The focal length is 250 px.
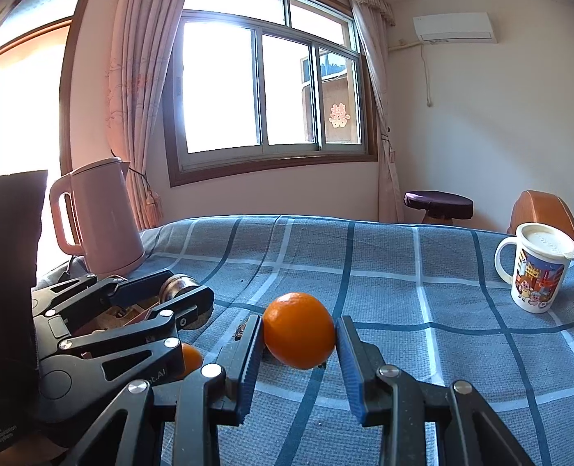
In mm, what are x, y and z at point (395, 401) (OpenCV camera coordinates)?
(31, 48, 56)

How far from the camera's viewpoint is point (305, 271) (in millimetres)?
363

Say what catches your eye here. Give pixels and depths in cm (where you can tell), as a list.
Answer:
- red paper character (339, 115): 199.4 cm
- lidded cartoon mug (539, 270)

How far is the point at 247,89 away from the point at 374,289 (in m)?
1.518

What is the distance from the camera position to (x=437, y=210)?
5.513ft

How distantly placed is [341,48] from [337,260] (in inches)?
86.49

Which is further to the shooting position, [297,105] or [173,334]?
[297,105]

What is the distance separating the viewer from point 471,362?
0.164 meters

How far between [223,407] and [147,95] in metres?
1.200

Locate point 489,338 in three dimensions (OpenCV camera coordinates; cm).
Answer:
(21.5, 10.6, 18.5)

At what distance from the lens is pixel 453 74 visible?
1608mm

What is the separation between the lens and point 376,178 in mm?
2283

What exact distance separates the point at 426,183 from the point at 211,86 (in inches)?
81.39

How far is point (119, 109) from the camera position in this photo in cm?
82.0

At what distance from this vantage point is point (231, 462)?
4.41 inches

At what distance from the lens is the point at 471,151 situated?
1747mm

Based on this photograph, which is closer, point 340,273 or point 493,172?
point 340,273

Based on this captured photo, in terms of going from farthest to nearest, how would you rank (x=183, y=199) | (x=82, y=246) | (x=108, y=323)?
(x=183, y=199) > (x=82, y=246) > (x=108, y=323)
